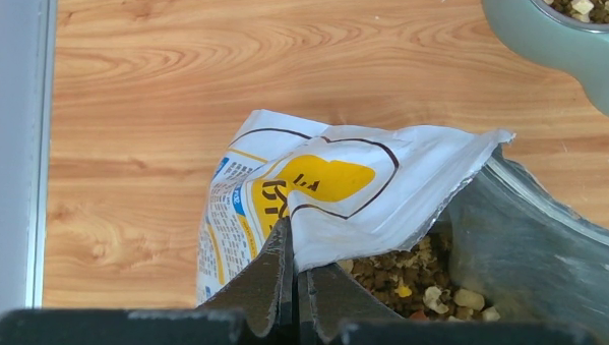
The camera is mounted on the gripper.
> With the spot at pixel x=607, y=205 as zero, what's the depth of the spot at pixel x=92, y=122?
It's 10.0 cm farther away.
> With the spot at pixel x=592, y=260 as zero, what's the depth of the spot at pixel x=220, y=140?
It's 27.6 cm farther away.
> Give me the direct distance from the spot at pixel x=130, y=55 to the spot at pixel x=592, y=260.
About 45.7 cm.
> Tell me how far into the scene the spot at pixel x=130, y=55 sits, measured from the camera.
The spot at pixel x=130, y=55 sits about 47.5 cm away.
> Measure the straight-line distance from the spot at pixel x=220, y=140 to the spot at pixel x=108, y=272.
About 18.2 cm apart.
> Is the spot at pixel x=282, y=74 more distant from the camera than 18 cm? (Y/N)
Y
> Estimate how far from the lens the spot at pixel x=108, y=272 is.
Around 45.5 cm.
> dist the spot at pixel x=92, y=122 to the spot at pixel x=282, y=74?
Estimated: 21.6 cm.
